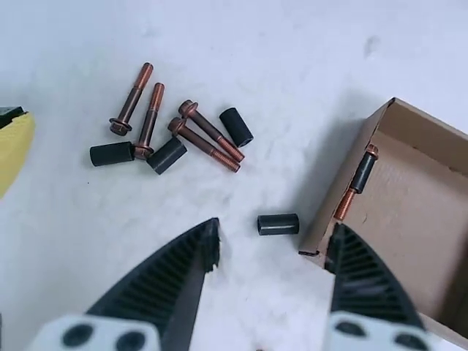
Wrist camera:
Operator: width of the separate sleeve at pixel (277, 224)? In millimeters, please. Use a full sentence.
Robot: The width across the separate sleeve at pixel (277, 224) works out to 17 mm.
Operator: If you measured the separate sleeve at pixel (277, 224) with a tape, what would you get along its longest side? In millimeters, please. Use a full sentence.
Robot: At full length, the separate sleeve at pixel (277, 224) measures close to 35 mm.
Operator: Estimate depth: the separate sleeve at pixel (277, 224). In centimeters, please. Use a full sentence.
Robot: From where the picture was taken, the separate sleeve at pixel (277, 224) is about 28 cm away.
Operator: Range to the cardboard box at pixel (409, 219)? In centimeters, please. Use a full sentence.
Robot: The cardboard box at pixel (409, 219) is at a depth of 30 cm.
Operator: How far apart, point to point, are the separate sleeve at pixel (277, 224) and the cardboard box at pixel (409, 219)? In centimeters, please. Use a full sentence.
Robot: Taking depth into account, the separate sleeve at pixel (277, 224) and the cardboard box at pixel (409, 219) are 13 cm apart.
